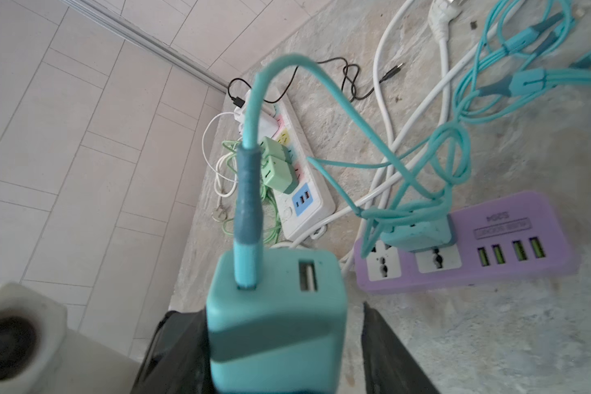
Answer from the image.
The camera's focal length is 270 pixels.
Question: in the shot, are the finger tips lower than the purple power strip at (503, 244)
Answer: Yes

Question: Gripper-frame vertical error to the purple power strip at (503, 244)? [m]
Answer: 0.044 m down

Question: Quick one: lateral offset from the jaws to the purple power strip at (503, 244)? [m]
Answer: 0.156 m to the right

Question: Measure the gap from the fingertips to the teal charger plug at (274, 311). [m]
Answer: About 0.025 m

